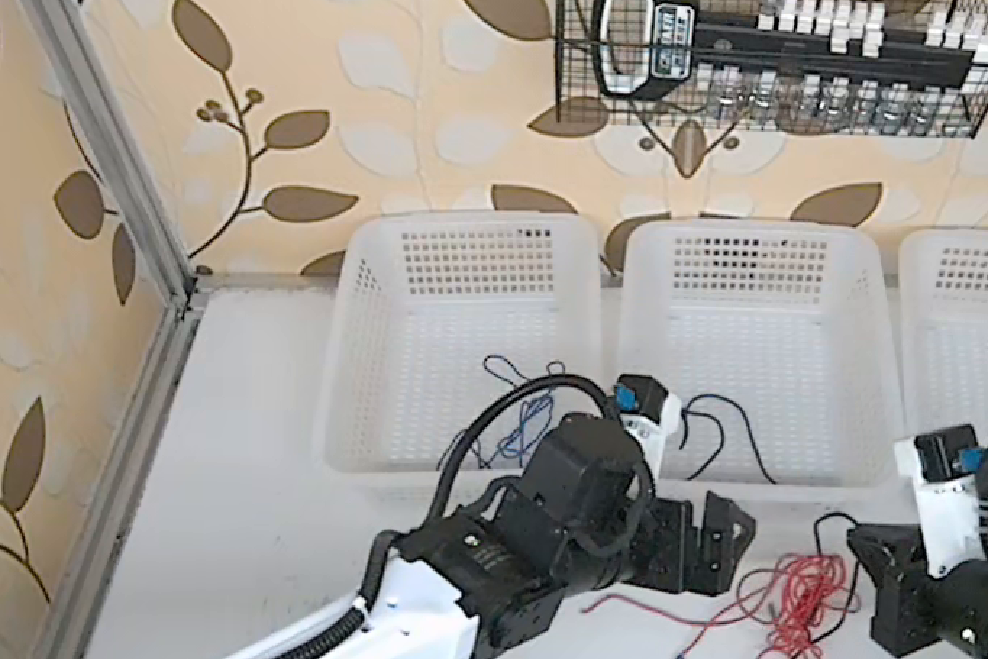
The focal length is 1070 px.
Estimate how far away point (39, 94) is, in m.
1.01
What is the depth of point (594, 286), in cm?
108.1
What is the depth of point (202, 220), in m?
1.20
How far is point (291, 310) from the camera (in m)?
1.21
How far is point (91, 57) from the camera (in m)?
1.04
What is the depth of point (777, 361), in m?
1.15
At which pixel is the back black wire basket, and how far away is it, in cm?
(681, 5), 83.2 cm
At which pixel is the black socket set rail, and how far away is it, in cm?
(654, 35), 85.5 cm
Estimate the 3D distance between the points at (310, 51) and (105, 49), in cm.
20.0
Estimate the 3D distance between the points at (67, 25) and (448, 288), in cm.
44.2
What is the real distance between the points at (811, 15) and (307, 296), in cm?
66.9
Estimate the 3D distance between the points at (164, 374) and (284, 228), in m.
0.22
